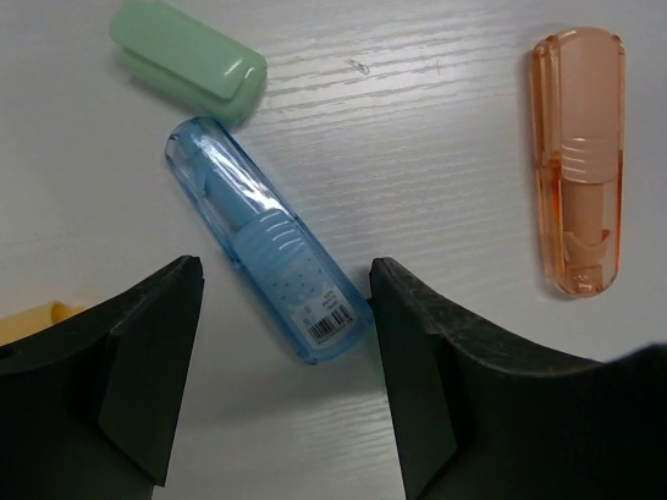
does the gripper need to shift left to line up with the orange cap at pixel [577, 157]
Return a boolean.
False
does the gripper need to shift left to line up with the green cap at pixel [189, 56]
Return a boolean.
True
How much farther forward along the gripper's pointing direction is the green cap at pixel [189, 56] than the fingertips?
Measured along the approach axis, the fingertips are short of the green cap at pixel [189, 56] by 0.041 m.
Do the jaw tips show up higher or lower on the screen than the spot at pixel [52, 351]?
The jaw tips are higher in the 2D image.
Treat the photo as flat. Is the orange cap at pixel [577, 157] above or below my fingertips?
In the photo, the orange cap at pixel [577, 157] is above the fingertips.
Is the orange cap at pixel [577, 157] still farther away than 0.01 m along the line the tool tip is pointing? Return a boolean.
True
